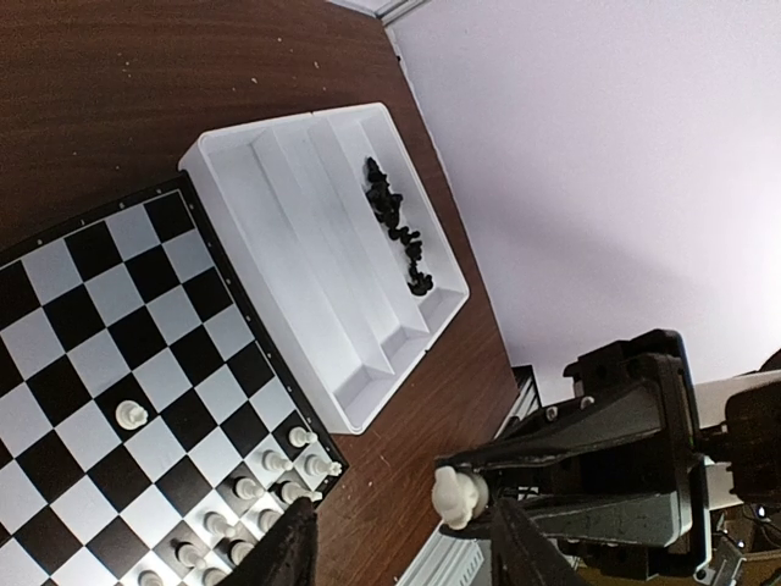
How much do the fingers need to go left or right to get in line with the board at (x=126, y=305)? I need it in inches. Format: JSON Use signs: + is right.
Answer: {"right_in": -7.0}
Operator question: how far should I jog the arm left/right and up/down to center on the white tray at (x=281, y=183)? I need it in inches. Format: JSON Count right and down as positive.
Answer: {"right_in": -4.4, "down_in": -1.7}
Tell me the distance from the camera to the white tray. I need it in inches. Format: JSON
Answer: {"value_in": 13.7}
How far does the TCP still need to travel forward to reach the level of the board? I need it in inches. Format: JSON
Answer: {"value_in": 5.4}
